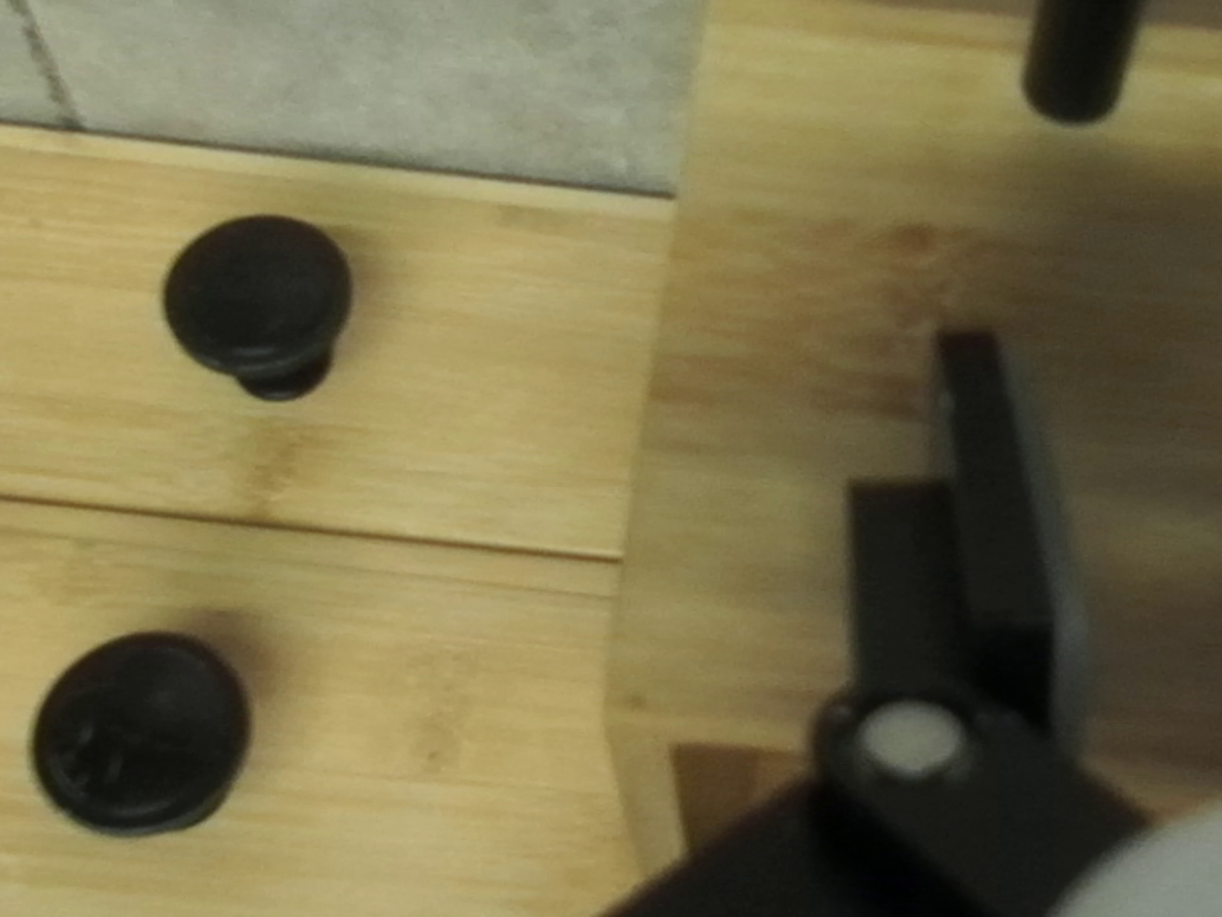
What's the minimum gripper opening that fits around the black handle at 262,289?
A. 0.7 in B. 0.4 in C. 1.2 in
C
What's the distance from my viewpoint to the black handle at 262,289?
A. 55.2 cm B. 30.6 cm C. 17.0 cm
B
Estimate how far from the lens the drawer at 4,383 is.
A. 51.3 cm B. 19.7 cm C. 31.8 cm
C
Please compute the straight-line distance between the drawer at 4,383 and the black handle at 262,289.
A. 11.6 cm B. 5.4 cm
B
